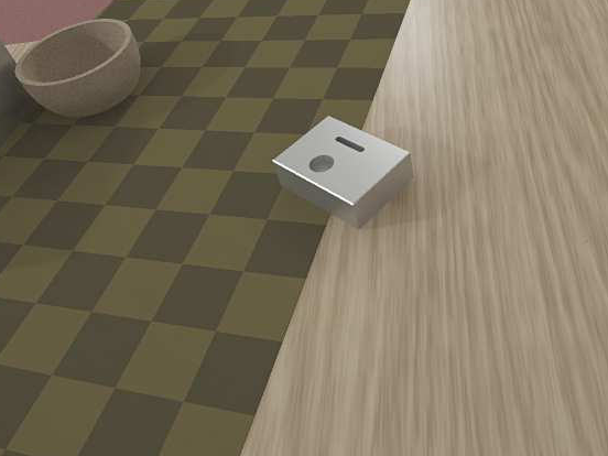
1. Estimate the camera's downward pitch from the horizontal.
46 deg
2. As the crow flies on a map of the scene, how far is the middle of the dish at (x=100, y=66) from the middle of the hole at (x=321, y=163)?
10 in
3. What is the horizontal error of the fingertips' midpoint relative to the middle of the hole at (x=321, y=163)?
9 in
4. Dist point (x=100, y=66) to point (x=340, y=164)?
8 in
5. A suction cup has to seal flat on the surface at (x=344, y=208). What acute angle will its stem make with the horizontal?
0 deg
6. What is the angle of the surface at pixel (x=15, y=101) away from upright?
0 deg
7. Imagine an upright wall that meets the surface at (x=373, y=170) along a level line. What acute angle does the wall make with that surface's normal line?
0 deg
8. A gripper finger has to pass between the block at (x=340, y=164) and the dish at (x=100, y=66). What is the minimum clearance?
7 in
